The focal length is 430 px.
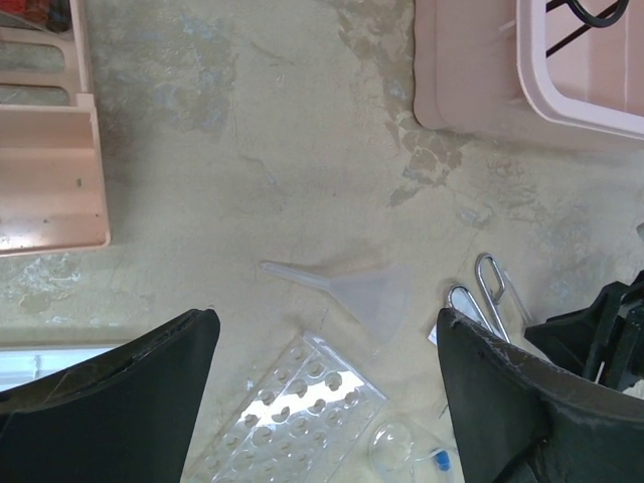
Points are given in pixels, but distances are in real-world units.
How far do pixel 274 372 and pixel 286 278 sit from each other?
0.233 feet

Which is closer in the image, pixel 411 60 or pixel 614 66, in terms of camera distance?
pixel 411 60

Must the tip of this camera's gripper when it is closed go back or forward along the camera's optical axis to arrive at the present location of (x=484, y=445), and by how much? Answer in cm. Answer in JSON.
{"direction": "back", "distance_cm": 5.1}

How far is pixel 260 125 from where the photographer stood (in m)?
0.317

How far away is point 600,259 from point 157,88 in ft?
1.624

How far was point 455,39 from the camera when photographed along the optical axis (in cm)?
30.8

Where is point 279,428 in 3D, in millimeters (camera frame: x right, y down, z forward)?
(-32, 141, 325)

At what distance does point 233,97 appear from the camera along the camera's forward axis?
30.8cm

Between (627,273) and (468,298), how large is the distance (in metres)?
0.273

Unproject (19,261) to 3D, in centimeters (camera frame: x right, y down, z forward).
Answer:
(-17.4, 1.1, 25.8)

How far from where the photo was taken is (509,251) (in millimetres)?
425

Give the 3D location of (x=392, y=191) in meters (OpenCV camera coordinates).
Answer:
(0.061, -0.042, 0.365)

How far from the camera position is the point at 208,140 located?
0.990ft

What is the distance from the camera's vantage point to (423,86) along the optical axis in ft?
1.155

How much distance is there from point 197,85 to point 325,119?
0.316ft

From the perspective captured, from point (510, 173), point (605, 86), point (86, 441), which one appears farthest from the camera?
point (605, 86)

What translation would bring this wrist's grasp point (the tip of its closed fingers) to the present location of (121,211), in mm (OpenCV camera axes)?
(-127, -45, 132)

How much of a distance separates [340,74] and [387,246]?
14.3cm

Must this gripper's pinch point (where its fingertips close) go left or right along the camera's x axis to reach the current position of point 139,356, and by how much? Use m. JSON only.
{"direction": "left", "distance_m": 0.042}

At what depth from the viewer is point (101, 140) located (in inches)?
10.80

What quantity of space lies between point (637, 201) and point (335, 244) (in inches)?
16.94

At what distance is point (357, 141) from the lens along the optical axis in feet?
1.151

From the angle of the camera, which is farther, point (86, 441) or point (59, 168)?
point (59, 168)

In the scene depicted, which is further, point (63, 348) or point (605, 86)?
point (605, 86)

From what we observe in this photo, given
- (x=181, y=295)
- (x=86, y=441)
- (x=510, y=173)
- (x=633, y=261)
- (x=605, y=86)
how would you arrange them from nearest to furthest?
(x=86, y=441) < (x=181, y=295) < (x=510, y=173) < (x=605, y=86) < (x=633, y=261)

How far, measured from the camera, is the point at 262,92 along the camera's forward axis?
0.317 meters

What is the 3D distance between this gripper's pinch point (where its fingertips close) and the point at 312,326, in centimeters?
19.3
